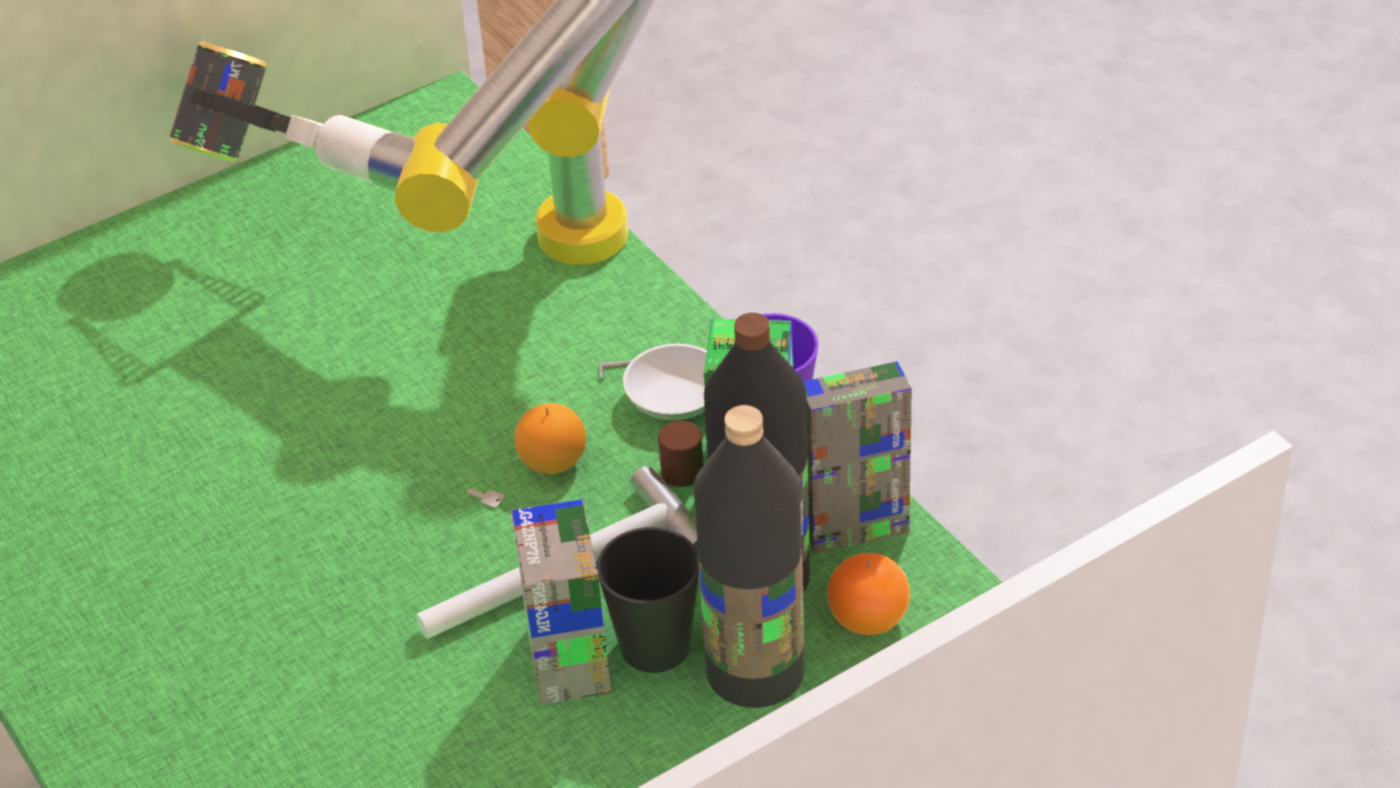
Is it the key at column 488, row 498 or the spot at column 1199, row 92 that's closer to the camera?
Going with the key at column 488, row 498.
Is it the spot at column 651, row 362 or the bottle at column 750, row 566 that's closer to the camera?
Going with the bottle at column 750, row 566.
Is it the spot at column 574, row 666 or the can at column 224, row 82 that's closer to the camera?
Going with the spot at column 574, row 666.
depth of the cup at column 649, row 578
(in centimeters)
The depth is 222cm.
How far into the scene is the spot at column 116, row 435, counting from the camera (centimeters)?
247cm.
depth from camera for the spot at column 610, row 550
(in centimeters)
The camera is 218cm from the spot at column 610, row 550.
